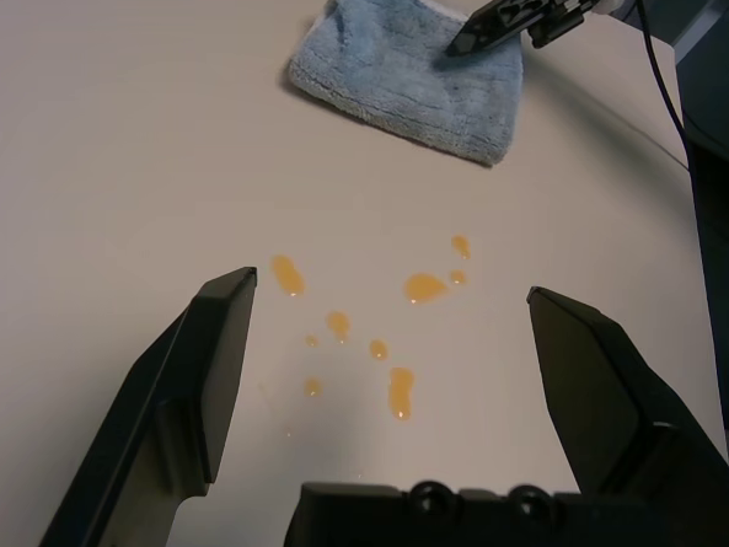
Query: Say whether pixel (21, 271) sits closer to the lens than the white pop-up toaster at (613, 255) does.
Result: I don't see the white pop-up toaster anywhere in the frame.
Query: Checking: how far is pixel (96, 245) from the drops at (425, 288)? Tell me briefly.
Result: 0.164 meters
